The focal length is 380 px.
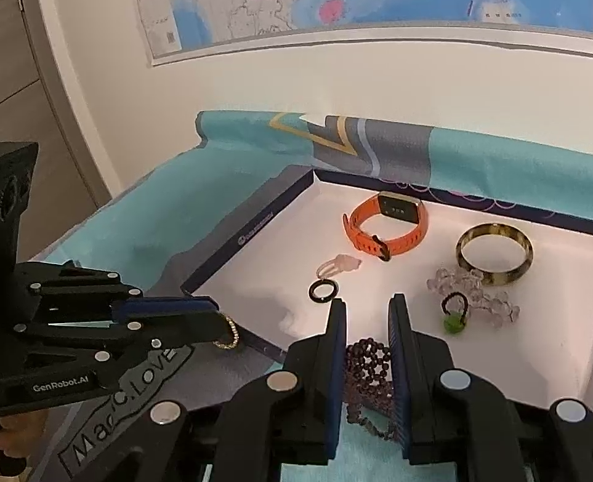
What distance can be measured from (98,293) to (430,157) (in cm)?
33.0

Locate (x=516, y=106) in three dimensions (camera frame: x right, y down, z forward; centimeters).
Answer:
(20.1, -12.6, 29.1)

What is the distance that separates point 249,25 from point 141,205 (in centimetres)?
28.8

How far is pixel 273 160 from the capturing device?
0.505 meters

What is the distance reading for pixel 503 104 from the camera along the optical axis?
300mm

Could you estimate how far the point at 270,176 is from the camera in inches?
17.91

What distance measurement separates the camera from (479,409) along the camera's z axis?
0.064 metres

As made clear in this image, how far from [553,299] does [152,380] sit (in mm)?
304

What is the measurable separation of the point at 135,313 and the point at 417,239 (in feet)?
0.710

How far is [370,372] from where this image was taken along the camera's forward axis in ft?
0.397

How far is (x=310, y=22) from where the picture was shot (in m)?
0.393

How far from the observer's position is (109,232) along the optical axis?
465 millimetres

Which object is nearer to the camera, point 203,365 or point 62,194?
point 203,365

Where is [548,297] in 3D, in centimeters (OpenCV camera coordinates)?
(17.4, 4.3, 21.9)

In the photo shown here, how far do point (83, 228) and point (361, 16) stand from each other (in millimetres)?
467

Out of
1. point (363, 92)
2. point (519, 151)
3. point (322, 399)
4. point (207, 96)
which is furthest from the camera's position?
point (207, 96)

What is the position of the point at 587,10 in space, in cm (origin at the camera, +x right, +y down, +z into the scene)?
(22.4, -18.6, 19.0)

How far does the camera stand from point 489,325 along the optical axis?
220mm

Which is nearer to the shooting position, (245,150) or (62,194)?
(245,150)

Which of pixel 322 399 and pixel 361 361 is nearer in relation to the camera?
pixel 322 399

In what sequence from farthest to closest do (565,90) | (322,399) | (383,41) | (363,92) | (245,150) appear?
(245,150)
(363,92)
(383,41)
(565,90)
(322,399)

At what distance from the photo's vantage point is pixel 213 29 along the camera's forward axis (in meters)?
0.514

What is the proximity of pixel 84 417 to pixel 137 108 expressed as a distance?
0.837m
